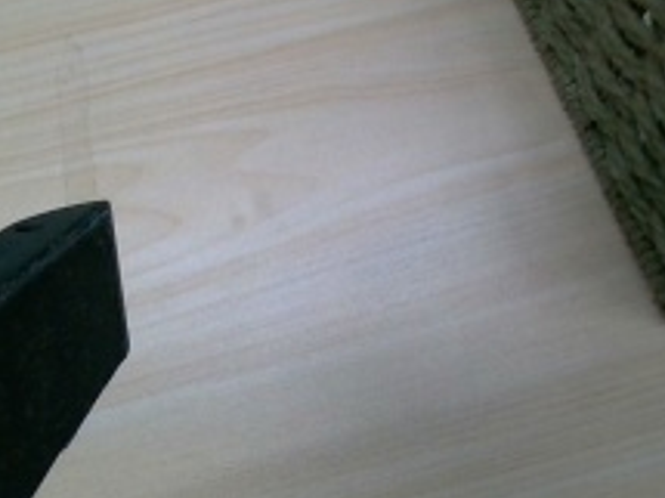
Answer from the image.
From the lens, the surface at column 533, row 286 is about 17.5 cm away.
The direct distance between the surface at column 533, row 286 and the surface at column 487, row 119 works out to 5.4 cm.
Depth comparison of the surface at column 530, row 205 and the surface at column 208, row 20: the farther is the surface at column 208, row 20.
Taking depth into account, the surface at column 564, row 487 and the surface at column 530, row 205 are 7.4 cm apart.
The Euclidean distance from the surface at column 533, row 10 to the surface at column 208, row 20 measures 10.8 cm.
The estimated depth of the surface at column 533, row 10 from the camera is 19.8 cm.
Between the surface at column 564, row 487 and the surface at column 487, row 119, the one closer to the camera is the surface at column 564, row 487.
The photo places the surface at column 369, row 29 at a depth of 21.8 cm.
